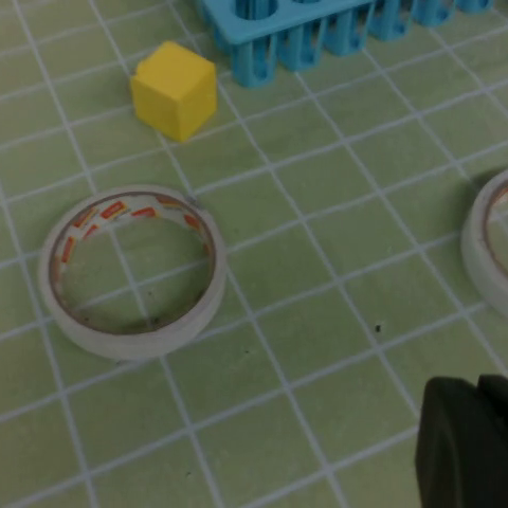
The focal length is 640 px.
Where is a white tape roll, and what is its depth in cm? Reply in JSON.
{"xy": [135, 201], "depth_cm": 37.0}
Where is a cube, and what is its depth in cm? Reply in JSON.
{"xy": [174, 92], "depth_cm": 38.5}
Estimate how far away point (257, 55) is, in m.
0.427
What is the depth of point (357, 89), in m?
0.437
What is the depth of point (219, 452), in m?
0.302
